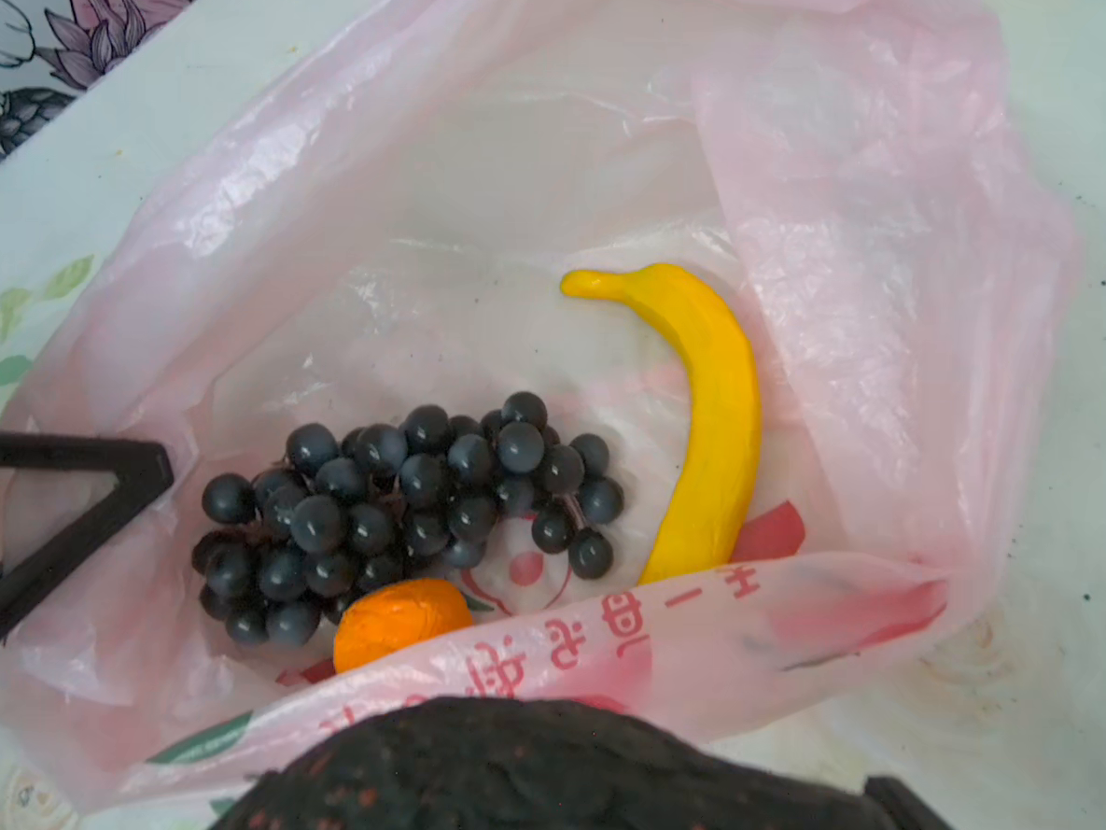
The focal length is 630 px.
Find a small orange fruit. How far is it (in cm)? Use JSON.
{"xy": [399, 621], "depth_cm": 21.2}
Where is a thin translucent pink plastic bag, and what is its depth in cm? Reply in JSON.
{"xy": [861, 154], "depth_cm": 20.3}
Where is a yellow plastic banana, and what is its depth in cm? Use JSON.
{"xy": [717, 406], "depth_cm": 24.8}
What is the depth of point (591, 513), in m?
0.258
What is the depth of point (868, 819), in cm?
7.0
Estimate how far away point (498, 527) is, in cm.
26.9
